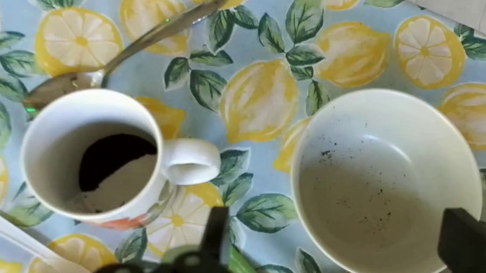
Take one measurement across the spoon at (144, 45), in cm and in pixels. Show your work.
Real span ≈ 19.7 cm
Endpoints: (26, 109), (222, 5)
Span in pixels = √((222 − 26)² + (109 − 5)²) = 222 px
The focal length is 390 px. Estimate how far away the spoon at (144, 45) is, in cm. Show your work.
Depth = focal length × real span ÷ span in pixels = 390 × 19.7 ÷ 222 = 34.6 cm
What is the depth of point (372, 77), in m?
0.38
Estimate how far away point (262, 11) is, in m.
0.39
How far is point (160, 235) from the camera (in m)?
0.33
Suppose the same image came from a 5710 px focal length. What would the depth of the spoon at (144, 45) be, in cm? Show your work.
Depth = focal length × real span ÷ span in pixels = 5710 × 19.7 ÷ 222 = 506.7 cm
